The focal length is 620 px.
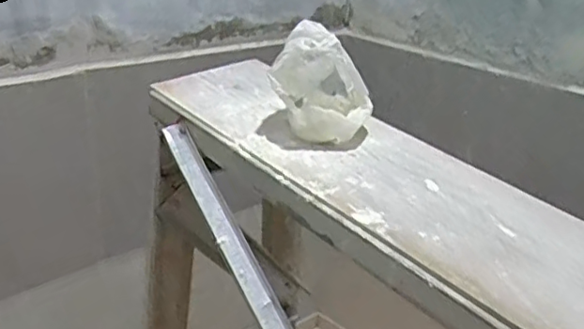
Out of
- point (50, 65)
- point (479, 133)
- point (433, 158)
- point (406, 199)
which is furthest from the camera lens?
point (479, 133)

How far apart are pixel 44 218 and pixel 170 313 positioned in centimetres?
43.6

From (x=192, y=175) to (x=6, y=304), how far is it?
0.755 m

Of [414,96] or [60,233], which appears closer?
[60,233]

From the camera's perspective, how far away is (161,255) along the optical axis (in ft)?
3.304

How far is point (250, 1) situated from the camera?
1.581 m

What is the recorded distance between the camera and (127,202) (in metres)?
1.423

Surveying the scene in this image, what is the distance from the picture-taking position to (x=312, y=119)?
2.583 feet

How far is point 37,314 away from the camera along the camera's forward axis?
54.41 inches

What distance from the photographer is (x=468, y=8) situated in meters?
1.573

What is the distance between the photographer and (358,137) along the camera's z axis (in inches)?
32.51

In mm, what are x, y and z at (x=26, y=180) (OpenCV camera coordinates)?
(-549, 32, 1282)

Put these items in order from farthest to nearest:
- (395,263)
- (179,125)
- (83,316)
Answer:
(83,316) > (179,125) > (395,263)

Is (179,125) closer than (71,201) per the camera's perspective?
Yes

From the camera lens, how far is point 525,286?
57.6cm

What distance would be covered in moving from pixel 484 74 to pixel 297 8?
52.3 centimetres

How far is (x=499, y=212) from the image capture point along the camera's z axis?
68.4 cm

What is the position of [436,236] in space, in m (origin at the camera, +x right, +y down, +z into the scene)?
(0.146, 0.073, 0.627)

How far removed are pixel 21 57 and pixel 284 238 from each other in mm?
621

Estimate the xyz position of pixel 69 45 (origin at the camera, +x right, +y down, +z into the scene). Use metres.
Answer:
(-0.455, -0.243, 1.270)

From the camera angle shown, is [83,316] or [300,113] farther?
[83,316]

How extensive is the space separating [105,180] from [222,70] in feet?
1.662

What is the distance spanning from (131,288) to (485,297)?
1.064 m
